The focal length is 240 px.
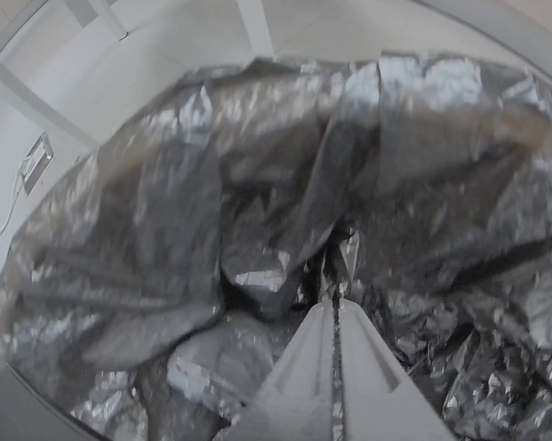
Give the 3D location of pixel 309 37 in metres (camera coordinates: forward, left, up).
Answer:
(0.355, -0.048, 0.333)

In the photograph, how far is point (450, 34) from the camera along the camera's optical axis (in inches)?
11.91

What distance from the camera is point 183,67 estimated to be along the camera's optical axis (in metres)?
0.39

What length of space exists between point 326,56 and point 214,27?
26.6 centimetres

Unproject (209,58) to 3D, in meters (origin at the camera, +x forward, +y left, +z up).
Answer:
(0.383, 0.138, 0.290)

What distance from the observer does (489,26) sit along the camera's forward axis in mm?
262

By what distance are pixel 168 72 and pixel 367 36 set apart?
38.5cm

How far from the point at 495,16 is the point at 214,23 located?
601 mm

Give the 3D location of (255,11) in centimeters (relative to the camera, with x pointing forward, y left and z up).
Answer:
(20.9, 3.5, 23.0)

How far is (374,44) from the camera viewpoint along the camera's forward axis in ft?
1.07

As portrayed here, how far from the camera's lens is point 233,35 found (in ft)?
1.28

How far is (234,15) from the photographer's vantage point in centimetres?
41.0

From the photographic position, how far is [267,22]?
1.264 feet

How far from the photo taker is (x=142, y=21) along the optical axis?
48.1 centimetres

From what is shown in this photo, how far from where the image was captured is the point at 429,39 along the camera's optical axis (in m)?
0.31
